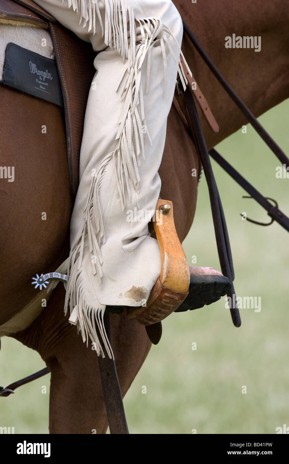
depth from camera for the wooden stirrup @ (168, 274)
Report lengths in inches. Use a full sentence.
The wooden stirrup @ (168, 274) lies at roughly 52.4 inches from the camera.
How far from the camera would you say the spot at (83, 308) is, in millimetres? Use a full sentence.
Relative to the camera, the spot at (83, 308) sits at a depth of 1345 millimetres.
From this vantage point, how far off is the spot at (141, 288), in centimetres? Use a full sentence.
Along the camera's viewing axis, the spot at (141, 288) is 133.3 centimetres out.
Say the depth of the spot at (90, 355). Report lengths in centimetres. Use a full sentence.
In camera coordinates, the spot at (90, 355) has a depth of 153.4 centimetres.
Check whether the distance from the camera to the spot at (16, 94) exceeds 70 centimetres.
Yes.
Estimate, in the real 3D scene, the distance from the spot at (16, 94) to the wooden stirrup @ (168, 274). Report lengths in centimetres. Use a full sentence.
The vector from the spot at (16, 94) to the wooden stirrup @ (168, 274) has a length of 36.6 centimetres.
